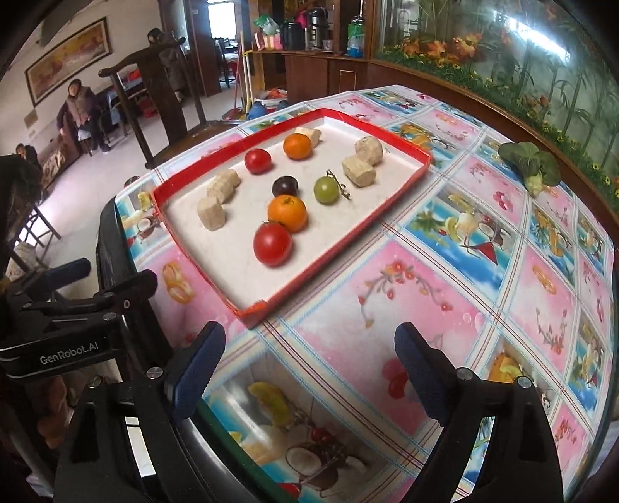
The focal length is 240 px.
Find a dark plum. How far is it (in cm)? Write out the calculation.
Pixel: (284, 186)
Opposite edges: (272, 186), (298, 186)
Apparent span = 298 - 272 = 26 px
Actual span ~ 2.6 cm
Distance from the camera = focal length * actual span / apparent span = 240 * 2.6 / 26 = 24.0 cm
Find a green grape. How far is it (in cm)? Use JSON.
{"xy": [325, 189], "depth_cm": 22.1}
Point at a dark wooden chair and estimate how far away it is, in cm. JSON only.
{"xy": [163, 101], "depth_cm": 69.3}
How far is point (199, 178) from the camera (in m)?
0.26
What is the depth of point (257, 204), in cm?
23.6
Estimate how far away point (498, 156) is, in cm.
33.4
